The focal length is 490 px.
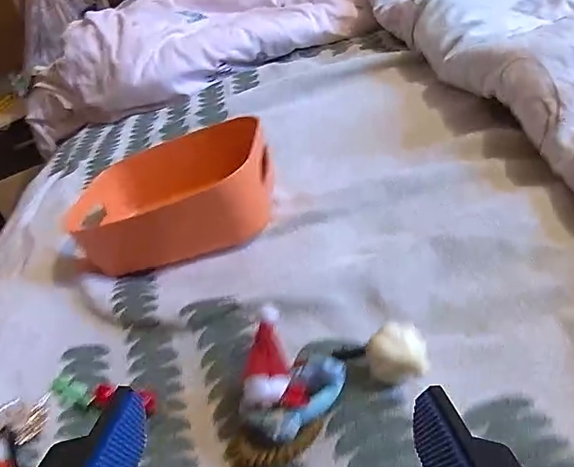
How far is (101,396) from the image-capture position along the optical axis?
12.69 inches

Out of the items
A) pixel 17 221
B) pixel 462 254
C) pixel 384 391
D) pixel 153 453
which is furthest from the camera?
pixel 17 221

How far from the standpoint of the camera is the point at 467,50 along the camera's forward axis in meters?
0.529

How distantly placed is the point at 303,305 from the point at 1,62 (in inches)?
68.15

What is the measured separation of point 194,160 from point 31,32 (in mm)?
981

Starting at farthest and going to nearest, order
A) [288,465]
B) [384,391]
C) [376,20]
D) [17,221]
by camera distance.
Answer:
[376,20] > [17,221] > [384,391] > [288,465]

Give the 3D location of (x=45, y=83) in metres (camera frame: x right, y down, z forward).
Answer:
(-0.494, -0.317, 0.904)

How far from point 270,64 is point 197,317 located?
622mm

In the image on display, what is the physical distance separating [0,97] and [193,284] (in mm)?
1664

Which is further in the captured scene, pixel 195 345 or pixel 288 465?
pixel 195 345

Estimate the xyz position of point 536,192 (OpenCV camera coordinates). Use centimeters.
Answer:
(20.6, -3.7, 37.3)

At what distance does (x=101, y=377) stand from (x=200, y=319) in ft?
0.315

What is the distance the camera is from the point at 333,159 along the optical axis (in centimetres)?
52.2

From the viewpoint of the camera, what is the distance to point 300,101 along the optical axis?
688 millimetres

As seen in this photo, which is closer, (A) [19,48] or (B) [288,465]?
(B) [288,465]

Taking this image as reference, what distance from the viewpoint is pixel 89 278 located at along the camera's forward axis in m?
0.454

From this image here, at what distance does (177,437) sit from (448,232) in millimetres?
244

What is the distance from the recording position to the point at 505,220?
0.358m

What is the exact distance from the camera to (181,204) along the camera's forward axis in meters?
0.396

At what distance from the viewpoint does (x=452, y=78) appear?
58.3 cm

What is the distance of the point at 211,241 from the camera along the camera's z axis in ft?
1.401

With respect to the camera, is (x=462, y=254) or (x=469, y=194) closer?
(x=462, y=254)

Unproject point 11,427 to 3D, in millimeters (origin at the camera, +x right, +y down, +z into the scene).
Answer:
(-208, 143, 311)
